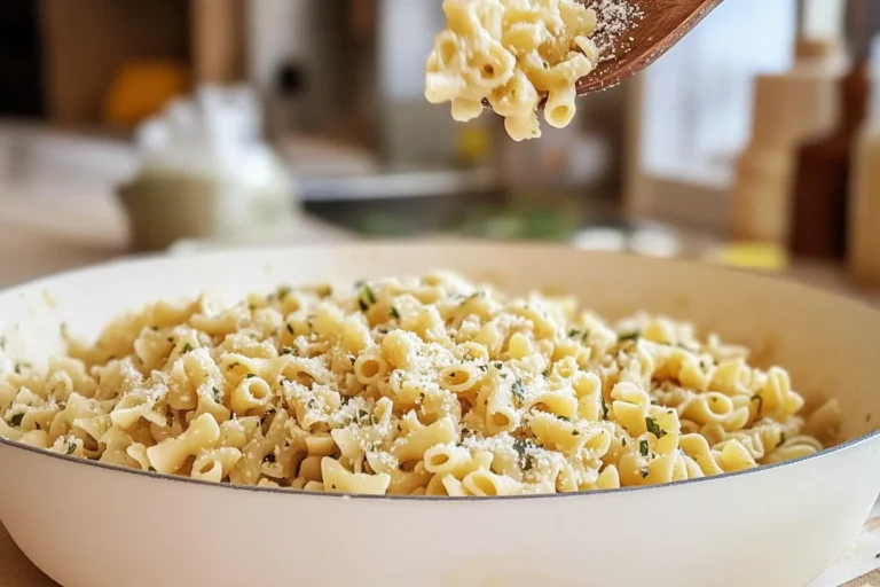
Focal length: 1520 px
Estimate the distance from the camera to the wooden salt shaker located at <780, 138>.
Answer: Approx. 1.22 m.
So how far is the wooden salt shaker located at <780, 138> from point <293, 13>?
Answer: Approx. 0.79 m.
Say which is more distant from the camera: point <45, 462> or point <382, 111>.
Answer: Point <382, 111>.
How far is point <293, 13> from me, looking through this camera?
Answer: Approx. 1.84 m.
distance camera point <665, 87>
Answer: Approx. 1.60 m.
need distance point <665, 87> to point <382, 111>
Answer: Approx. 0.37 m.
